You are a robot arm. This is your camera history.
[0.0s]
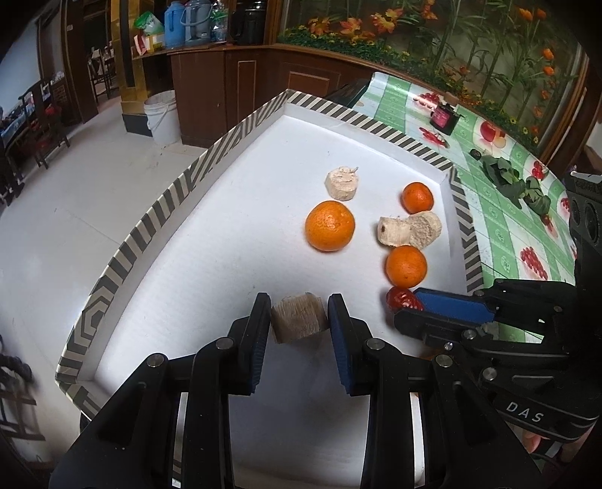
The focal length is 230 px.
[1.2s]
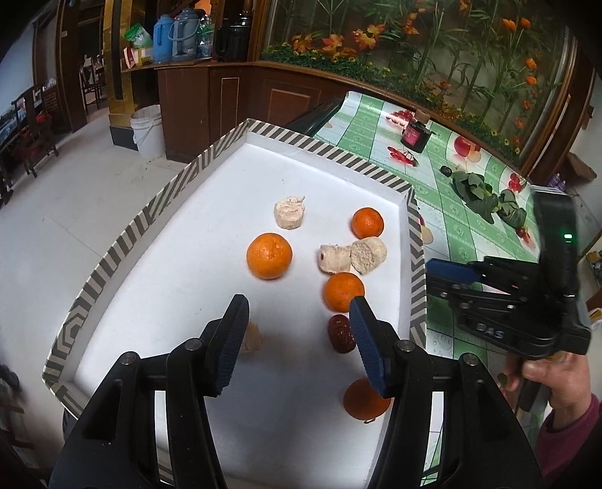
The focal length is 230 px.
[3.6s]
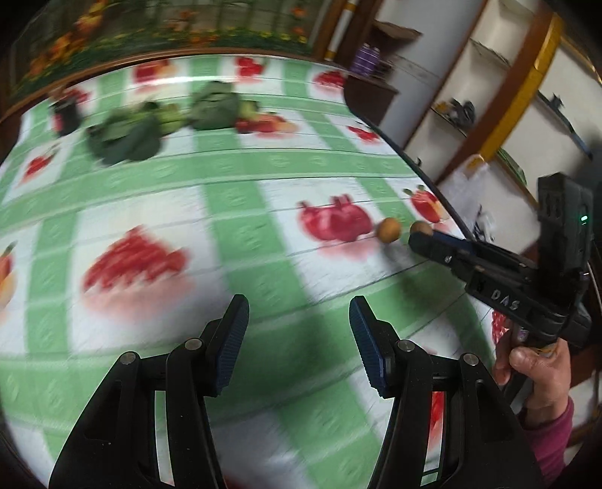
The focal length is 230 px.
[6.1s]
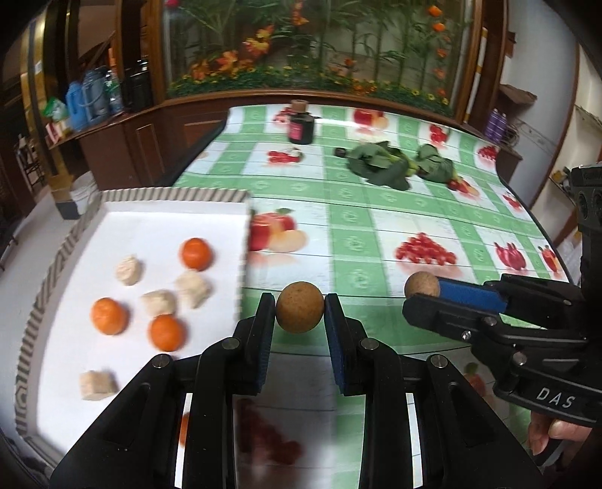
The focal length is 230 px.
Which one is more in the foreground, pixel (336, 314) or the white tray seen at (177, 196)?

That would be pixel (336, 314).

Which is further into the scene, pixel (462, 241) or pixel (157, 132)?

I'd go with pixel (157, 132).

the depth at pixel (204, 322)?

Looks like 7.1 inches.

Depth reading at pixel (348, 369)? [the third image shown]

About 6.0 inches.

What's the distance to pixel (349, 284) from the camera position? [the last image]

I'd estimate 8.9 inches.

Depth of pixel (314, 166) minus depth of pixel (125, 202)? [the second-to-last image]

Approximately 4.4 inches.

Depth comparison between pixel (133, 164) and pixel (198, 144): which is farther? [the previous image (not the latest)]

Pixel (198, 144) lies farther out.

